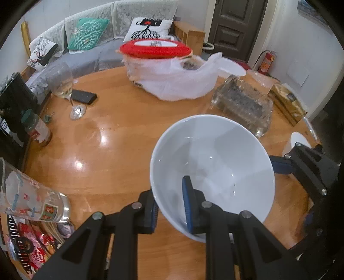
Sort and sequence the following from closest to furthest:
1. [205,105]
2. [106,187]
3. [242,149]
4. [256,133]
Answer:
1. [242,149]
2. [106,187]
3. [256,133]
4. [205,105]

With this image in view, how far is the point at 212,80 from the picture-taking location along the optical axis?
252 millimetres

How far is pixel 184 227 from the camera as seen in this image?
0.07 m

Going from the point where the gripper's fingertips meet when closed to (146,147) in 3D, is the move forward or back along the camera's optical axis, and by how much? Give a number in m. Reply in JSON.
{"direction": "forward", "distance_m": 0.101}

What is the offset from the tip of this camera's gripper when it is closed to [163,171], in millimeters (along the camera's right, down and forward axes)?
(-7, -12, -14)

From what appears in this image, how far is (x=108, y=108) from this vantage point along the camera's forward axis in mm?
275

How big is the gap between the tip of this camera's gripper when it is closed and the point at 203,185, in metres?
0.04

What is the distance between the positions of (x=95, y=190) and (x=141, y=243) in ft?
0.37

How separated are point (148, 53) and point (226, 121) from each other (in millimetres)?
195

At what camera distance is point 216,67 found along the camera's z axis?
0.23 metres

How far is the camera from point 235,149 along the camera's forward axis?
139 millimetres

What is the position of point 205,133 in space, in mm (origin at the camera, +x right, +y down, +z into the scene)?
(38, -13, 140)

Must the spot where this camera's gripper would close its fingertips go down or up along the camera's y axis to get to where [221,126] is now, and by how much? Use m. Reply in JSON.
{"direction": "up", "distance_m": 0.056}

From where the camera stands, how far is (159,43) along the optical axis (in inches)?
9.60

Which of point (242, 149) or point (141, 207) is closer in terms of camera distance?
point (141, 207)

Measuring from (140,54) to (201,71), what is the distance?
0.12 meters

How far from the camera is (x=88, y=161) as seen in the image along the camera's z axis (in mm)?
207

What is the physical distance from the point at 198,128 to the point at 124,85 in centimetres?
28.6

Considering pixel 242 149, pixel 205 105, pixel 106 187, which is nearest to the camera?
pixel 242 149

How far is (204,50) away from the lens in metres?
1.01

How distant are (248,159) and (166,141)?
94mm

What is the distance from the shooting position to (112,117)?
0.26 m

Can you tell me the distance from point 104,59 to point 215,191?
3.095 ft

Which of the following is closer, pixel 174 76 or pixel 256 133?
pixel 174 76

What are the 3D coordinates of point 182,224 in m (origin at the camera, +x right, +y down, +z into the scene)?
(0.008, 0.054, 0.079)

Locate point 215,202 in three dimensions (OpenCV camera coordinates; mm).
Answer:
(50, 64, 135)
